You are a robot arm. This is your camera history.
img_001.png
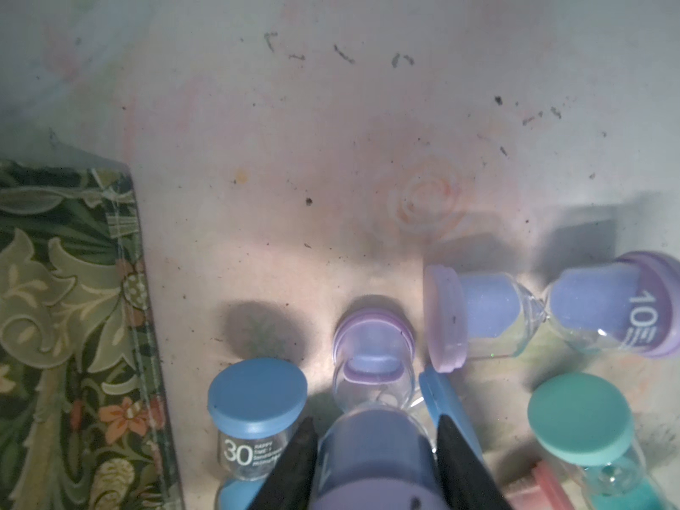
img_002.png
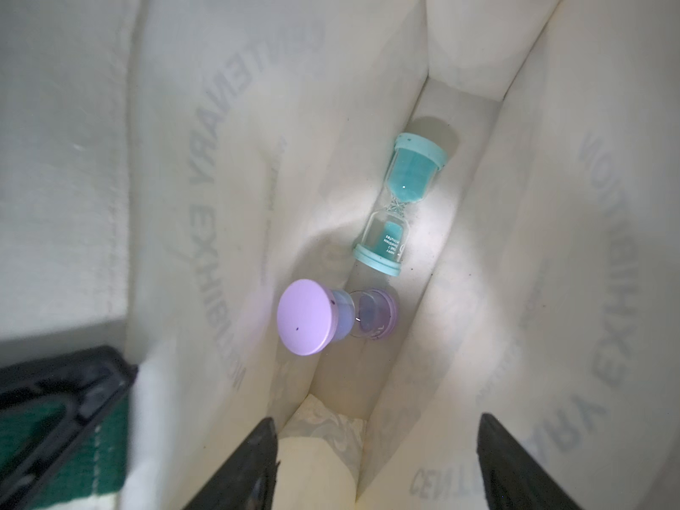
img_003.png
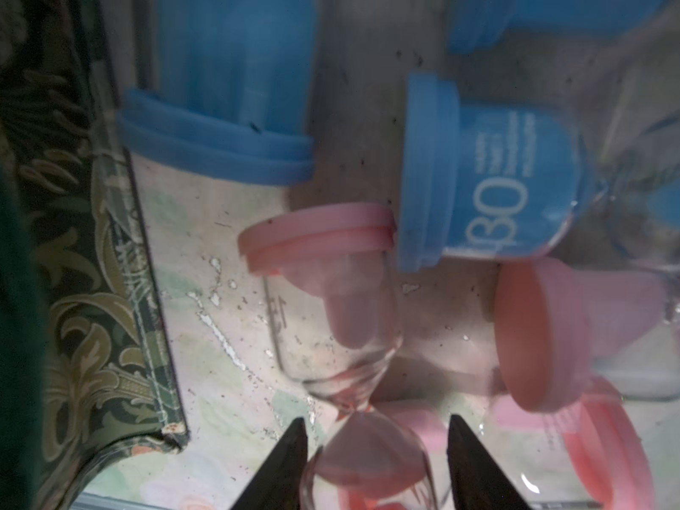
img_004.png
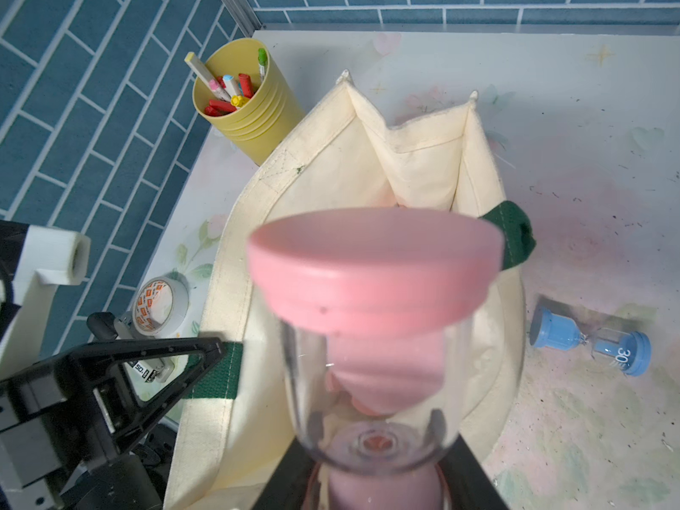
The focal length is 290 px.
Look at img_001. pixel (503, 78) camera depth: 11.9 centimeters
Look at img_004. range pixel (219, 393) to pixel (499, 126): 46.7 centimeters
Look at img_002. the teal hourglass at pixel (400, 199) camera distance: 24.1 centimeters
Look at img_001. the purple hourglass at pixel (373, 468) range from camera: 6.7 centimeters
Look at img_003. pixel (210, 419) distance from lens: 15.7 centimeters
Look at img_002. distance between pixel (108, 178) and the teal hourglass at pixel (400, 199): 19.5 centimeters
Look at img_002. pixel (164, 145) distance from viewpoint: 9.7 centimeters
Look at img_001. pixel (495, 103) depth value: 12.1 centimeters
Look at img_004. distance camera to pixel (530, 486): 28.6 centimeters
